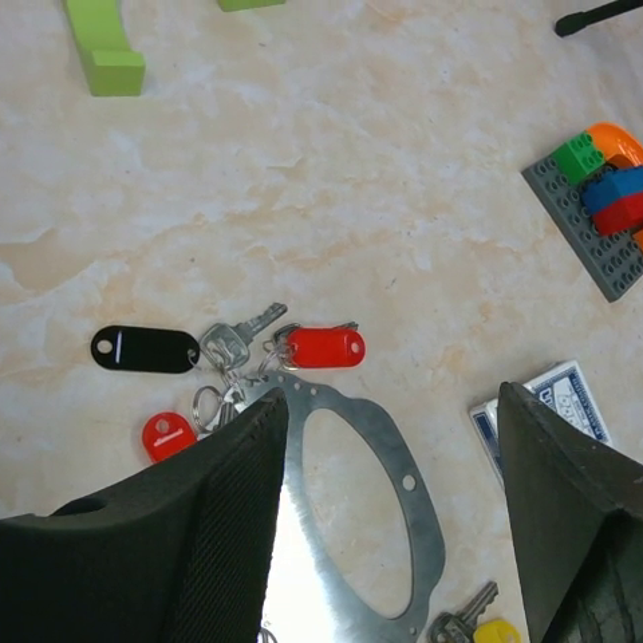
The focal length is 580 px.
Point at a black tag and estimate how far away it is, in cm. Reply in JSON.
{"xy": [139, 348], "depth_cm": 27.4}
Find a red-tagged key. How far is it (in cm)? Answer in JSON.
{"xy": [168, 434], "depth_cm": 26.4}
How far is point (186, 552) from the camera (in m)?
0.075
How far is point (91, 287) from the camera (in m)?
0.274
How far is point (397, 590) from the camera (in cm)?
30.1
